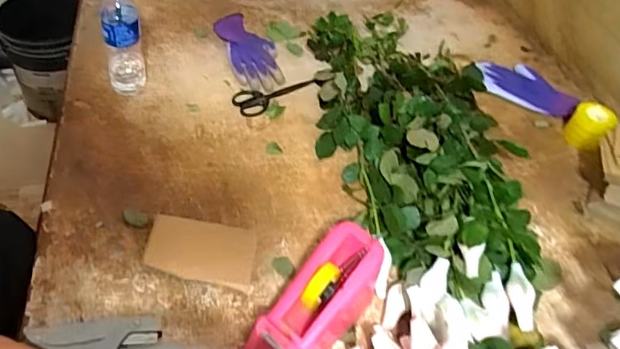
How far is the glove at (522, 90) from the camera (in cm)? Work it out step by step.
Endpoints: (476, 63), (575, 108)
Physical size ≈ 20.8 cm
Size in pixels = sqrt((575 - 476)^2 + (108 - 63)^2) = 109 px
Focal length ≈ 500 px
Depth = focal length * physical size / size in pixels = 500 * 20.8 / 109 = 95.4 cm
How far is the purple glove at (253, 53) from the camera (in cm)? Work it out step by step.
Endpoints: (232, 13), (269, 92)
Physical size ≈ 16.8 cm
Size in pixels = sqrt((269 - 232)^2 + (92 - 13)^2) = 87 px
Depth = focal length * physical size / size in pixels = 500 * 16.8 / 87 = 96.6 cm
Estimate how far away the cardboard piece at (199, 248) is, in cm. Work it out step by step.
Endpoints: (147, 239), (254, 262)
Physical size ≈ 14.7 cm
Size in pixels = sqrt((254 - 147)^2 + (262 - 239)^2) = 109 px
Depth = focal length * physical size / size in pixels = 500 * 14.7 / 109 = 67.4 cm
